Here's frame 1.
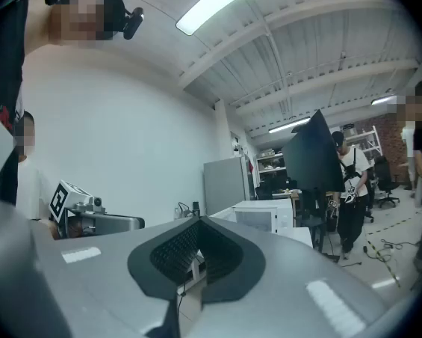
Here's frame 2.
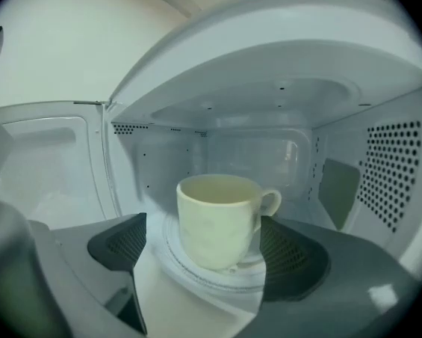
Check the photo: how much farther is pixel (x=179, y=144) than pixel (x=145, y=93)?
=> 0.181m
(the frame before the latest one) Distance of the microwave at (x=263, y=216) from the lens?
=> 0.782m
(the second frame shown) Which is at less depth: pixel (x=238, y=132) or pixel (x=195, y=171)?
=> pixel (x=238, y=132)
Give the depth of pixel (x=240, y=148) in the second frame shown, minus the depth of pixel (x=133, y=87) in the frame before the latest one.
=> -0.667m
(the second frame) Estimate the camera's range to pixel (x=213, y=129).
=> 0.311m
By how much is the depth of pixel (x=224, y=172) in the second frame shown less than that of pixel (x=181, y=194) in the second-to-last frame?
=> 0.973m
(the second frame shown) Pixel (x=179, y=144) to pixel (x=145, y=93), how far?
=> 0.183m
